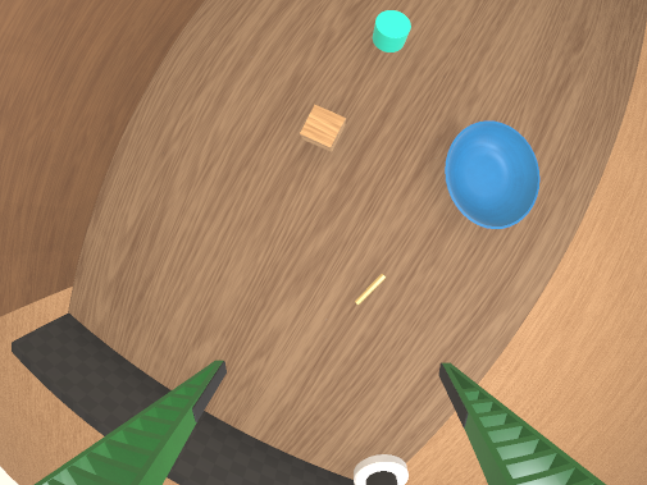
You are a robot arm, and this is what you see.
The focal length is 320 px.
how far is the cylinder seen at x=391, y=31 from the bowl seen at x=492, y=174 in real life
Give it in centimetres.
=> 21.0 centimetres
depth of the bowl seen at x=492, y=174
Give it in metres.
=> 0.356 metres
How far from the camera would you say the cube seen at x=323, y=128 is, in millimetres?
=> 330 millimetres
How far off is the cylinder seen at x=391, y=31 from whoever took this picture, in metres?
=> 0.305 metres
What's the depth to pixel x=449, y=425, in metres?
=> 1.250 metres
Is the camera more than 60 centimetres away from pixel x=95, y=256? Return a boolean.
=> false
